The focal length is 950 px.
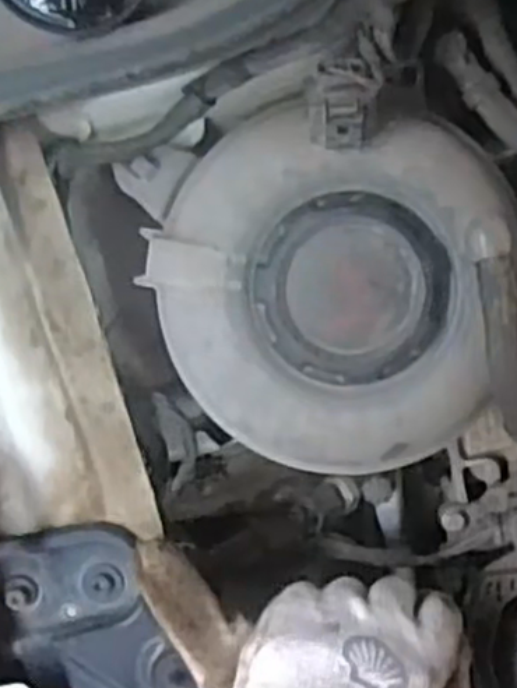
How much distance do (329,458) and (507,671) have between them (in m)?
0.182

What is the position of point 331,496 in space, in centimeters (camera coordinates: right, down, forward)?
(4.4, 9.2, 56.4)

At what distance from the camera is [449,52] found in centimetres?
43.6

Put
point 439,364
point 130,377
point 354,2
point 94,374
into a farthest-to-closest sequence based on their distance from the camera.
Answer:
point 130,377 → point 94,374 → point 439,364 → point 354,2

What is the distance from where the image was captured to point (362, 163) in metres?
0.408

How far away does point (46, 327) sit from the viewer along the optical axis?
45.1cm

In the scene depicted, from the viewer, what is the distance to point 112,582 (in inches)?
18.77

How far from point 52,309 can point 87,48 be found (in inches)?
4.95

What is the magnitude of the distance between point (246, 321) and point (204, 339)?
2.2cm

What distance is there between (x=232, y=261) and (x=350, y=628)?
18.0cm

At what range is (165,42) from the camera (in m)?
0.358

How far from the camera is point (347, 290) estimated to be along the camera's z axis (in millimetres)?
406

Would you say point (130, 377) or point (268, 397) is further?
point (130, 377)

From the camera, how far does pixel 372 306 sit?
0.406 meters

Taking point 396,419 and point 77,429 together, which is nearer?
point 396,419

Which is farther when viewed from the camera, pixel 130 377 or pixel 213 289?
pixel 130 377

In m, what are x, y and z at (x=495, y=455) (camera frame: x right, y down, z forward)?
(0.135, 0.064, 0.530)

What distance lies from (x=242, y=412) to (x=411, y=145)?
5.45 inches

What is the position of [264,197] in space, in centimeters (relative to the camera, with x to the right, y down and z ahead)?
(0.3, -6.2, 41.1)

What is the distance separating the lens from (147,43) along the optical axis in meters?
0.361

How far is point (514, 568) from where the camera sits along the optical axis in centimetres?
51.2

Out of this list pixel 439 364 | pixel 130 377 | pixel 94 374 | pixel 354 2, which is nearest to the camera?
pixel 354 2

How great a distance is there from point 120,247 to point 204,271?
0.277 feet
